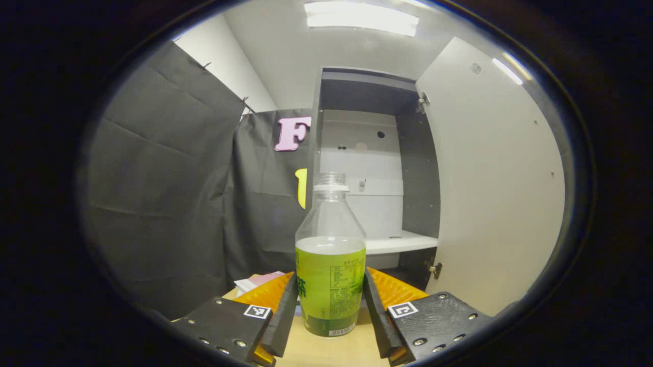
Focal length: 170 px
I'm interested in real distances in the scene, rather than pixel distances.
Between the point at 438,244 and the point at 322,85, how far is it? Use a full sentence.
The actual distance between the point at 322,85 and the point at 438,244 is close to 729 mm.

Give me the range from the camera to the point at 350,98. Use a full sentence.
The point at 350,98 is at a depth of 612 mm.

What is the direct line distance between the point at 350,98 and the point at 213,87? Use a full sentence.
distance from the point at 350,98 to the point at 213,87 is roughly 1058 mm

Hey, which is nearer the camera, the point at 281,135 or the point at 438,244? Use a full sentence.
For the point at 281,135 versus the point at 438,244, closer to the camera is the point at 438,244.

